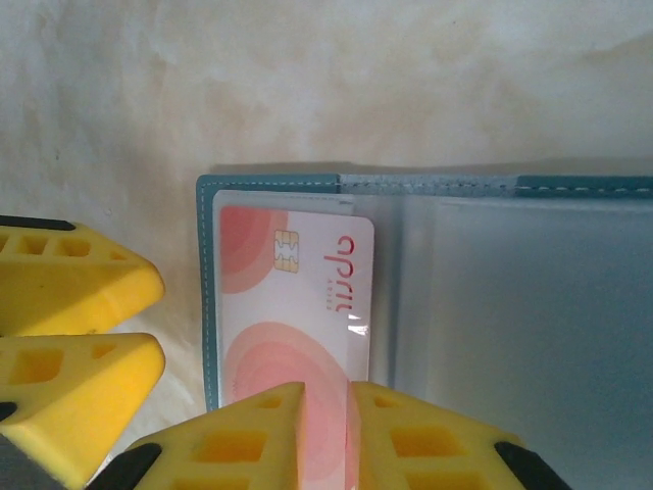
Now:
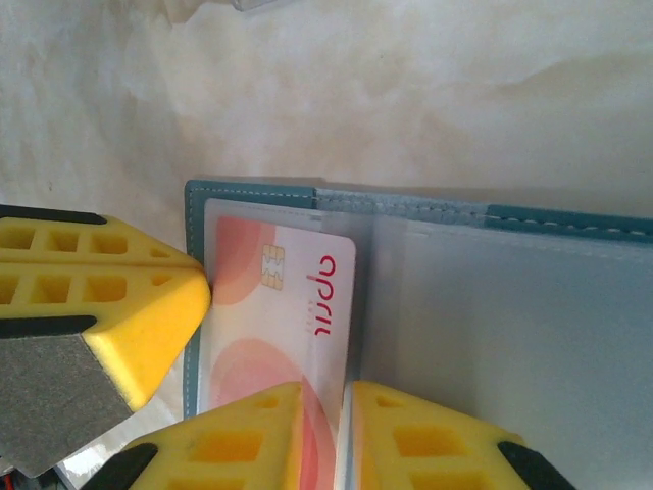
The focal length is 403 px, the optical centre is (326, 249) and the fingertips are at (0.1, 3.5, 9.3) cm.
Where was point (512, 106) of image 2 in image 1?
[599, 74]
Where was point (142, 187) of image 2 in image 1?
[166, 156]
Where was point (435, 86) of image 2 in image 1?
[512, 53]
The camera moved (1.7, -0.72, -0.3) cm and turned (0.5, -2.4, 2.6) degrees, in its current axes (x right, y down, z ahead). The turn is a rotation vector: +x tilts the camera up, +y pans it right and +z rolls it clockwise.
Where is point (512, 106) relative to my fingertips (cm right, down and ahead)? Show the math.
Match in image 1: (599, 74)
Lens distortion: small
With the camera's turn undone = (599, 74) rotated by (-0.5, 2.4, -2.6) degrees = (615, 60)
Parallax in x = 615 - 512 = 103 px
Pixels from centre = 615 - 326 = 289 px
Depth = (focal length * move right - pixels from centre * move ahead) / parallax = (403 * 1.7 - 289 * (-0.3)) / 103 = (685.1 - (-86.7)) / 103 = 771.8 / 103 = 7.5 cm
Right of the camera = (x - centre x) * depth / focal length = (512 - 326) * 7.5 / 403 = 3.5 cm
Down from the camera = (y - centre y) * depth / focal length = (106 - 249) * 7.5 / 403 = -2.7 cm
Offset = (right, down, depth) - fingertips = (3.5, -2.7, 7.5) - (0.1, 3.5, 9.3) = (3.4, -6.2, -1.8) cm
If I closed now, would that point be between the fingertips? no
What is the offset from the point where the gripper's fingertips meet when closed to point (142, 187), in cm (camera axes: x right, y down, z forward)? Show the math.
Match in image 1: (166, 156)
Lens distortion: small
With the camera's turn undone = (166, 156) rotated by (-0.5, 2.4, -2.6) degrees = (182, 168)
Parallax in x = 182 - 142 = 40 px
Pixels from centre = 182 - 326 = -144 px
Depth = (focal length * move right - pixels from centre * move ahead) / parallax = (403 * 1.7 - (-144) * (-0.3)) / 40 = (685.1 - 43.2) / 40 = 641.9 / 40 = 16.0 cm
Right of the camera = (x - centre x) * depth / focal length = (142 - 326) * 16.0 / 403 = -7.3 cm
Down from the camera = (y - centre y) * depth / focal length = (187 - 249) * 16.0 / 403 = -2.5 cm
Offset = (right, down, depth) - fingertips = (-7.3, -2.5, 16.0) - (0.1, 3.5, 9.3) = (-7.4, -6.0, 6.7) cm
If I closed now, would that point be between the fingertips? no
